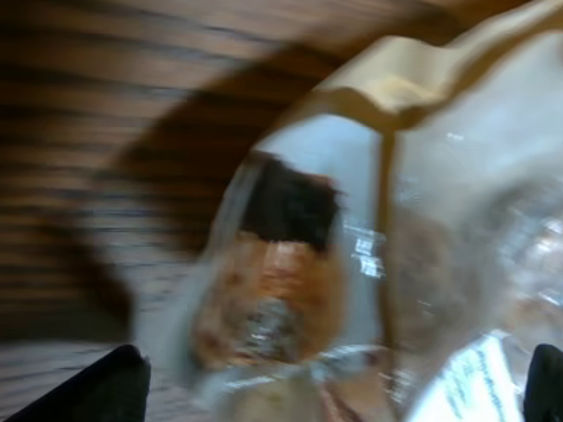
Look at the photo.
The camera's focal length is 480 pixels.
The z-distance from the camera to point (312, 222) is 102 millimeters.
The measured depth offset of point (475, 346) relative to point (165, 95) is 27 millimeters.
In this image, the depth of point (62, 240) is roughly 92 millimeters.
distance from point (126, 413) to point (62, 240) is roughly 34 millimeters
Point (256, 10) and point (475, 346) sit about 92 millimeters from each other.
